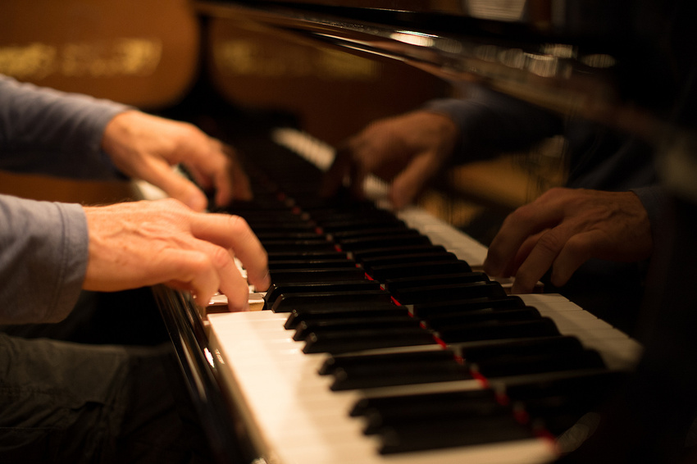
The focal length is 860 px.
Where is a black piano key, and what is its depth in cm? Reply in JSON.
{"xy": [451, 432], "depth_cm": 46.6}
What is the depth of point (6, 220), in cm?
55.8
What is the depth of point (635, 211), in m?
0.51
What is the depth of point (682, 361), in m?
0.45
